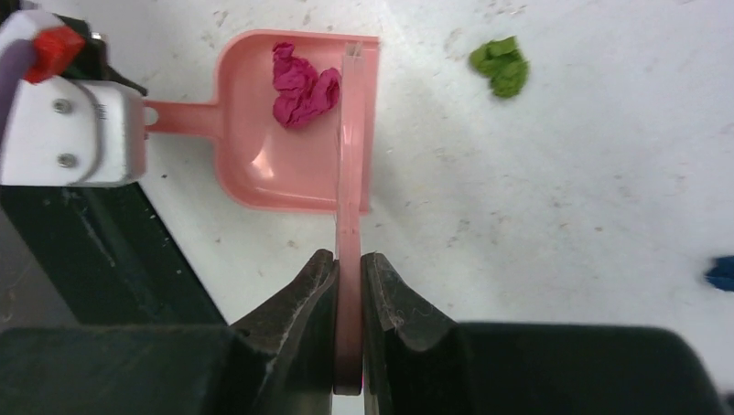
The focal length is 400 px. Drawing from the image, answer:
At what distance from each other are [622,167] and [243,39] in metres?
0.32

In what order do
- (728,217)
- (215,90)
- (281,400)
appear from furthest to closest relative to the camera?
(728,217)
(215,90)
(281,400)

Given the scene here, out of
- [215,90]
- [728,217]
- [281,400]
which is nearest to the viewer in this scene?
[281,400]

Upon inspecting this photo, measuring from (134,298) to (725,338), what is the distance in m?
0.54

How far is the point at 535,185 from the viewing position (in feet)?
1.10

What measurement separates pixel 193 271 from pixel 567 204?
0.34 meters

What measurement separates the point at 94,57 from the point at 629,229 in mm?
383

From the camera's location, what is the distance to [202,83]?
0.34m

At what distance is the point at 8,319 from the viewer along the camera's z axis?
0.40m

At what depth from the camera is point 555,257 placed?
13.59 inches

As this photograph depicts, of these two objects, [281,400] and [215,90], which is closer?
[281,400]

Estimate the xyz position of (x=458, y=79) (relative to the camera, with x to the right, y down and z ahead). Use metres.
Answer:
(0.075, -0.104, 0.327)

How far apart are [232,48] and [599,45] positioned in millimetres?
288

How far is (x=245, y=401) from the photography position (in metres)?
0.04

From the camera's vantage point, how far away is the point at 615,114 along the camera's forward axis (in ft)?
1.06

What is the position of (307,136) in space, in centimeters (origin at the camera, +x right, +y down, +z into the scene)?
(-5.1, -6.0, 33.8)

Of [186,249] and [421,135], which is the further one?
[186,249]

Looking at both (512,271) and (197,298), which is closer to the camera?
(512,271)

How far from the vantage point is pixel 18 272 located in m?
0.39

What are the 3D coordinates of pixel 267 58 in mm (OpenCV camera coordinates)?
(-82, -122, 323)

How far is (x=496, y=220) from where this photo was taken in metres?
0.34

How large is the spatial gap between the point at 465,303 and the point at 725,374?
0.23 m

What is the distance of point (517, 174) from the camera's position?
0.34m
